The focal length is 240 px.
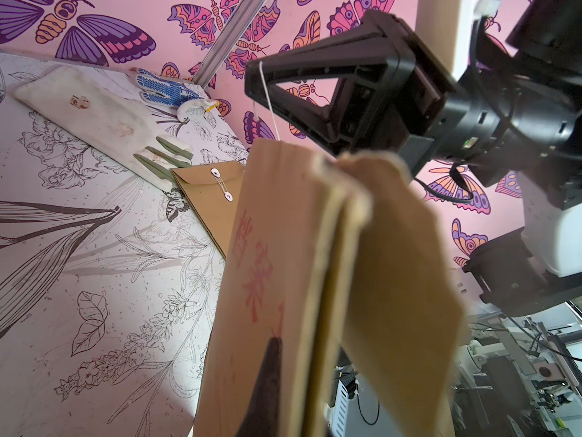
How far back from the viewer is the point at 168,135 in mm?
519

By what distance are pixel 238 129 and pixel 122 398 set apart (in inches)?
28.14

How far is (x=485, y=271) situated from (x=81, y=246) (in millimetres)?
578

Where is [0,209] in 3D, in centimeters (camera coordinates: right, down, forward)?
(-33.3, -0.9, 27.3)

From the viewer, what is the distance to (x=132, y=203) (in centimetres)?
39.9

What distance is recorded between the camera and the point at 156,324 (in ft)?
1.111

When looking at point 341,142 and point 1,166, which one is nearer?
point 341,142

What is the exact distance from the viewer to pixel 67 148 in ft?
1.189

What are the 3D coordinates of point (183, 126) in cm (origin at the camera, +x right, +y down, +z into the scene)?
(-26.6, -21.3, 59.7)

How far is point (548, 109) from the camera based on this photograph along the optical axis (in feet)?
0.513

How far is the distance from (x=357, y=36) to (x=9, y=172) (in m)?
0.419

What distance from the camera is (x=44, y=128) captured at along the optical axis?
35.0cm

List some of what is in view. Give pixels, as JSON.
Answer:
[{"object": "white string", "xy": [264, 82]}]

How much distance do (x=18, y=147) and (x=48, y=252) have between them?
0.483ft

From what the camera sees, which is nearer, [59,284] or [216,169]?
[59,284]

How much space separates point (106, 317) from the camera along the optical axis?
0.301 metres

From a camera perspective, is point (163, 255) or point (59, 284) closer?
point (59, 284)

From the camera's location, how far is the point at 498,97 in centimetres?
14.9
